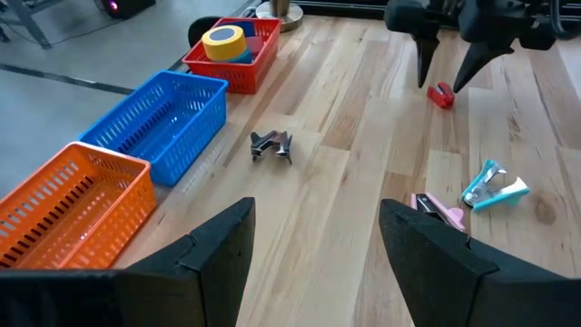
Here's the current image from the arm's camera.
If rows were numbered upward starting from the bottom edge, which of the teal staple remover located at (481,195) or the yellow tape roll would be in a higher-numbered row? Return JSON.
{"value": "the yellow tape roll"}

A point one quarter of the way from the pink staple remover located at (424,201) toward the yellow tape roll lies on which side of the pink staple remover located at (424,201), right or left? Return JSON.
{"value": "left"}

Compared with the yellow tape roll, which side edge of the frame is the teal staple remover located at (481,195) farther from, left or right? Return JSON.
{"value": "left"}

